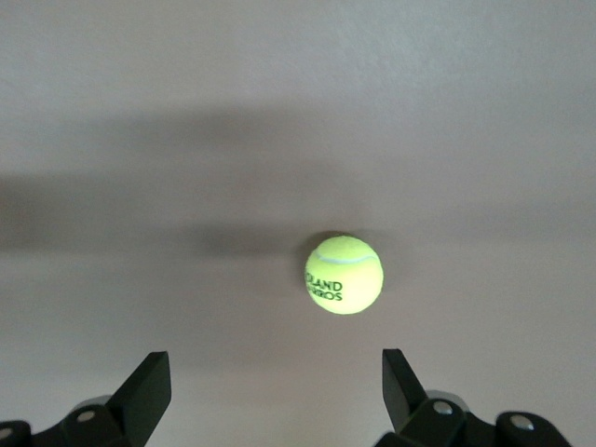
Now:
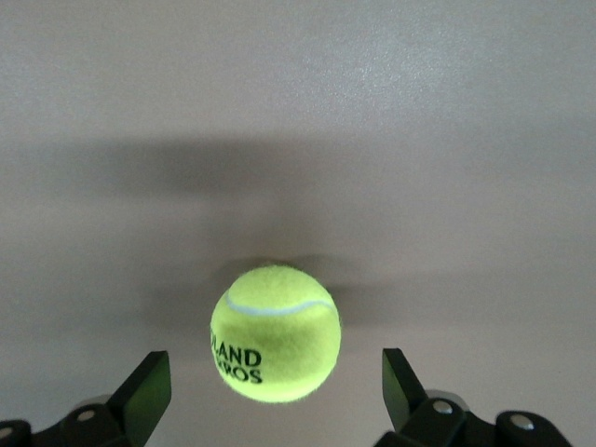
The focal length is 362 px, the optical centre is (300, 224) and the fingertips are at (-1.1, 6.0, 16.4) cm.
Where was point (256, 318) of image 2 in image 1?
[338, 264]
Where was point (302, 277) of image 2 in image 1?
[360, 243]
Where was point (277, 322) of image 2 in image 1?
[350, 267]
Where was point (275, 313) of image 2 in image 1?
[348, 262]
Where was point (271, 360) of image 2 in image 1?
[347, 288]
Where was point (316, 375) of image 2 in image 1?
[370, 297]
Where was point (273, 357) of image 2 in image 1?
[348, 286]
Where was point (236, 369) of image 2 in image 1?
[326, 293]
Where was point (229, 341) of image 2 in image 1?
[322, 278]
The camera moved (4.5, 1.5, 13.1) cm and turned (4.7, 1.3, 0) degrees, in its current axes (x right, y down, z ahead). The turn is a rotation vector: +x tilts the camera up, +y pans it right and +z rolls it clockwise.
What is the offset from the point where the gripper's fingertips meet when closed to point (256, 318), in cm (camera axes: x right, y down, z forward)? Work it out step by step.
Same point in image 1: (338, 264)
Lens distortion: small
With the camera's turn undone = (338, 264) rotated by (-4.7, -1.3, 0) degrees = (330, 294)
Disparity in x = 330 − 256 = 74 px
Pixels from centre = 330 − 300 = 30 px
Depth = (focal length × move right − pixels from centre × move ahead) / disparity = (362 × 4.5 − 30 × 13.1) / 74 = (1629 − 393) / 74 = 1236 / 74 = 16.7 cm
Right of the camera = (x − centre x) × depth / focal length = (256 − 300) × 16.7 / 362 = -2.0 cm
Down from the camera = (y − centre y) × depth / focal length = (318 − 224) × 16.7 / 362 = 4.3 cm
Offset = (right, down, depth) − fingertips = (-2.0, 4.3, 16.7) − (-1.1, 6.0, 16.4) = (-0.9, -1.7, 0.3) cm
Between the fingers? maybe
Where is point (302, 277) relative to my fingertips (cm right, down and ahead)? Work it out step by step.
Same point in image 1: (360, 243)
Lens distortion: small
With the camera's turn undone = (360, 243) rotated by (-4.7, -1.3, 0) degrees = (352, 273)
Disparity in x = 352 − 302 = 50 px
Pixels from centre = 352 − 300 = 52 px
Depth = (focal length × move right − pixels from centre × move ahead) / disparity = (362 × 4.5 − 52 × 13.1) / 50 = (1629 − 681.2) / 50 = 947.8 / 50 = 19.0 cm
Right of the camera = (x − centre x) × depth / focal length = (302 − 300) × 19.0 / 362 = 0.1 cm
Down from the camera = (y − centre y) × depth / focal length = (277 − 224) × 19.0 / 362 = 2.8 cm
Offset = (right, down, depth) − fingertips = (0.1, 2.8, 19.0) − (-1.1, 6.0, 16.4) = (1.2, -3.2, 2.6) cm
Between the fingers? no
